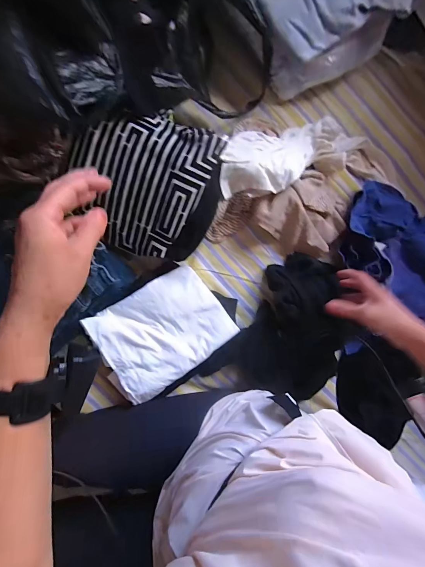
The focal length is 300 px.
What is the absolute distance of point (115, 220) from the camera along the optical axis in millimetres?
529

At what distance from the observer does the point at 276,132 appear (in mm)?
599

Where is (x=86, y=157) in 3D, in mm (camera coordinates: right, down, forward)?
(-205, -204, 487)

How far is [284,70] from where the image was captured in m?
0.57

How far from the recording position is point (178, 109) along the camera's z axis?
0.59 meters

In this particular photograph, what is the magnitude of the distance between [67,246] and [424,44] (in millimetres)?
766

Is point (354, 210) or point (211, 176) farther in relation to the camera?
point (354, 210)

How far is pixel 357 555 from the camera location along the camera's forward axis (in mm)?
195

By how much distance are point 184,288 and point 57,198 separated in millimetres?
326

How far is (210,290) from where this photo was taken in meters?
0.61

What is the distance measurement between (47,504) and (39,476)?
0.04 meters

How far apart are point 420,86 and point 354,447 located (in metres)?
0.71

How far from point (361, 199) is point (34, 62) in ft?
1.85

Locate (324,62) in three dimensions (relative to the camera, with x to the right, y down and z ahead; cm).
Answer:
(19.8, -39.2, 54.3)

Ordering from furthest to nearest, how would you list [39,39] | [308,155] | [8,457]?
[308,155]
[39,39]
[8,457]

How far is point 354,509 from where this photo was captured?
22.8 centimetres

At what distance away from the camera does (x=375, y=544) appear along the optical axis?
199mm

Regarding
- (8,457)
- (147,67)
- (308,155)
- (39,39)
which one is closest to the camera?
(8,457)

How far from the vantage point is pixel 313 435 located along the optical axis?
1.276ft

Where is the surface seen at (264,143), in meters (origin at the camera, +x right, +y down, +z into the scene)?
(0.095, -0.256, 0.554)

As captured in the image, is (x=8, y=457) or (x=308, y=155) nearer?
(x=8, y=457)

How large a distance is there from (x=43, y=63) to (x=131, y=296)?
0.35m

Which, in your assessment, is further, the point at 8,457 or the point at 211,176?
the point at 211,176
